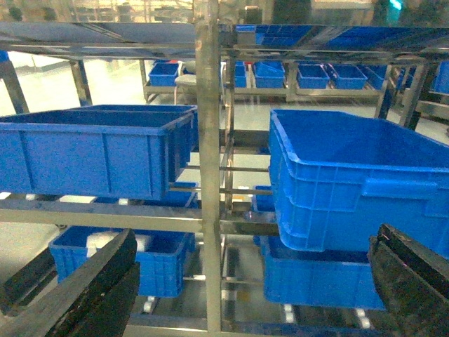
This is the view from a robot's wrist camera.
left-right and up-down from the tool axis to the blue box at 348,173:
6.7 in right; 5.6 in down.
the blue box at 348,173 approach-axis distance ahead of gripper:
11.4 in.
